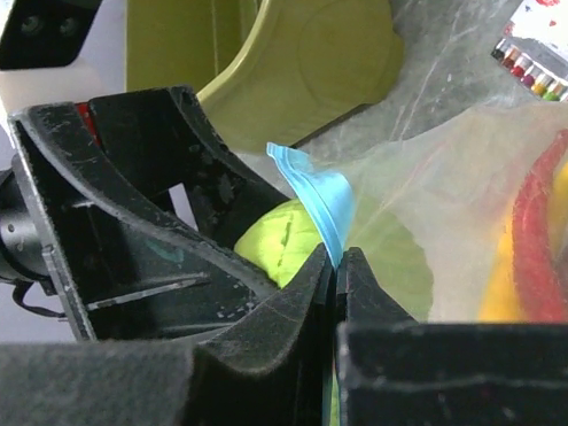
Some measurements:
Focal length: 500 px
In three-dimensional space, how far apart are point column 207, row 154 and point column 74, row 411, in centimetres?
About 22.3 cm apart.
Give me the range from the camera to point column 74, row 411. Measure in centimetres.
About 3.5 cm.
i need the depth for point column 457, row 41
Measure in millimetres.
Maybe 407 mm.
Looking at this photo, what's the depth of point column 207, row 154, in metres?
I'd estimate 0.253 m.
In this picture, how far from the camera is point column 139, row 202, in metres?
Approximately 0.194 m.
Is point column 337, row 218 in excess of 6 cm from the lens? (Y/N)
Y.
